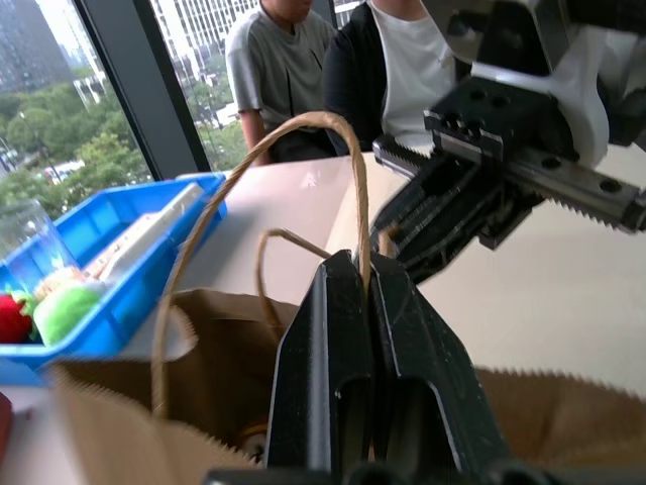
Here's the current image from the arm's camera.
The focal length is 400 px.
1. The spot at pixel (x=572, y=184) closer than 26 centimeters to the lens? Answer yes or no.
Yes.
2. Give a pixel on a handle, and its distance along the optical axis in centimeters.
(x=360, y=185), 8.5 centimeters
3. What's the distance from my viewpoint to the spot at pixel (x=358, y=321)?
Approximately 6.6 centimeters.
